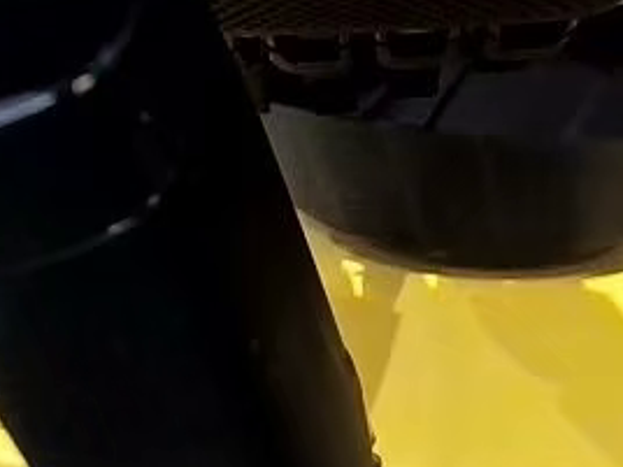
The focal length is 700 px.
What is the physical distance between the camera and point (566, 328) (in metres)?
0.154

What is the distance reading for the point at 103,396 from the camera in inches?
2.59

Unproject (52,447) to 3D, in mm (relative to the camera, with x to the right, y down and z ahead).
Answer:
(-25, 21, 69)

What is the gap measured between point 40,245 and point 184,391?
0.062 ft

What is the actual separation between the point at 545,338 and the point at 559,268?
0.114 ft

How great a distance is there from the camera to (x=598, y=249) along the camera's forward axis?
0.181m

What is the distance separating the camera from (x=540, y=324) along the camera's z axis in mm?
156

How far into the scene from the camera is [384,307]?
16.3cm

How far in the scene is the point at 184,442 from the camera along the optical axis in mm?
68

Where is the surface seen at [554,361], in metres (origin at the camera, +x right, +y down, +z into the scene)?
(0.051, 0.027, 0.143)

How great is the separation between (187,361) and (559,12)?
0.058m

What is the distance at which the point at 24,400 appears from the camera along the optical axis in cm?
6.6

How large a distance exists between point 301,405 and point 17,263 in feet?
0.102

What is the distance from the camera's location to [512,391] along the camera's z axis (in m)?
0.133

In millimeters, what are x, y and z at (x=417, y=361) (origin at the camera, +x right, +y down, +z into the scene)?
(22, 27, 143)

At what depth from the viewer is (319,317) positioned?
0.251ft
